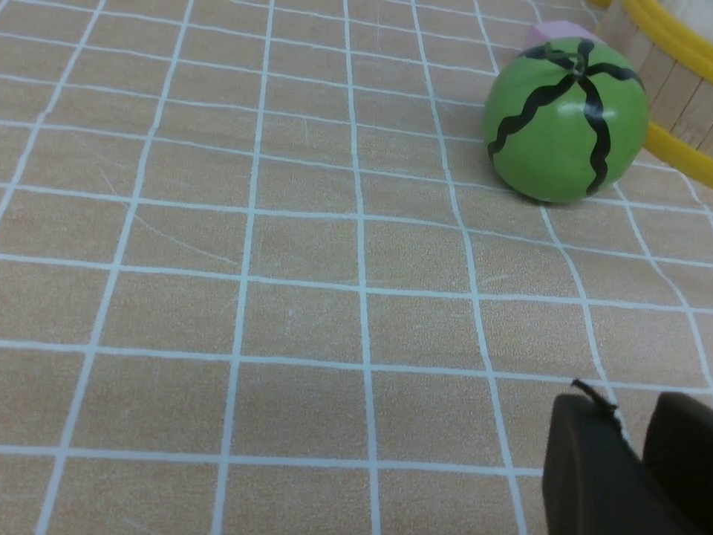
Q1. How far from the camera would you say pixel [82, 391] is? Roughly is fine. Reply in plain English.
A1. Pixel [82, 391] is at a depth of 9 in.

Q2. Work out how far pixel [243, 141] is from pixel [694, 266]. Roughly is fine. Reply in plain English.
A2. The straight-line distance between pixel [243, 141] and pixel [694, 266] is 9 in.

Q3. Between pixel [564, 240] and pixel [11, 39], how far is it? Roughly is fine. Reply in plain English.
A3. The real-world distance between pixel [11, 39] and pixel [564, 240] is approximately 12 in.

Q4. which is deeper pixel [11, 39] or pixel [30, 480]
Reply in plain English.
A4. When pixel [11, 39] and pixel [30, 480] are compared by camera distance, the farther is pixel [11, 39].

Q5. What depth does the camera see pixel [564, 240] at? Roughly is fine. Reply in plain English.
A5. The distance between the lens and pixel [564, 240] is 13 in.

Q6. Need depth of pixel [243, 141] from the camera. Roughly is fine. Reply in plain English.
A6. Seen from the camera, pixel [243, 141] lies at a depth of 13 in.

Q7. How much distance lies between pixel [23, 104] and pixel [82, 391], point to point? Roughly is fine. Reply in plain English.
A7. A string stretched from pixel [23, 104] to pixel [82, 391] would measure 6 in.

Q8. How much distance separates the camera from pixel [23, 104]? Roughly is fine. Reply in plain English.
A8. The range from the camera to pixel [23, 104] is 12 in.

